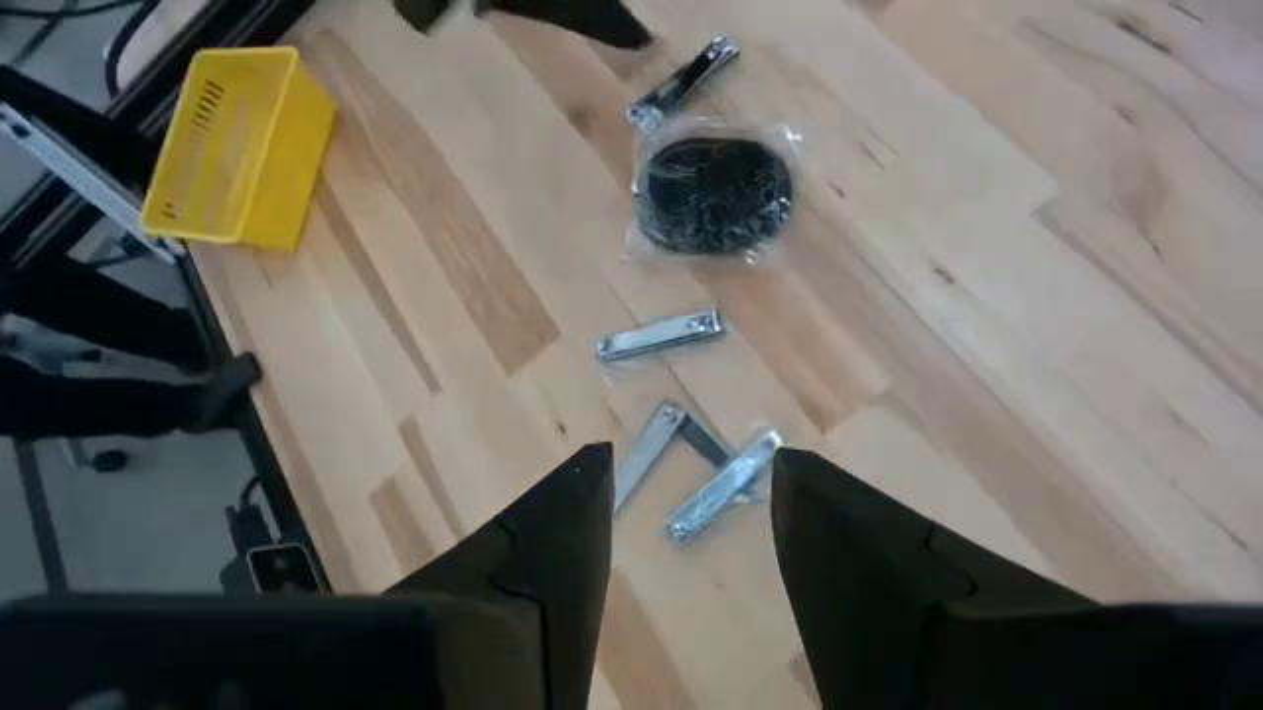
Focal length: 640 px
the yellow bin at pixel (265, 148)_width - 12.3 cm
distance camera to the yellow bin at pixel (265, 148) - 45.6 cm
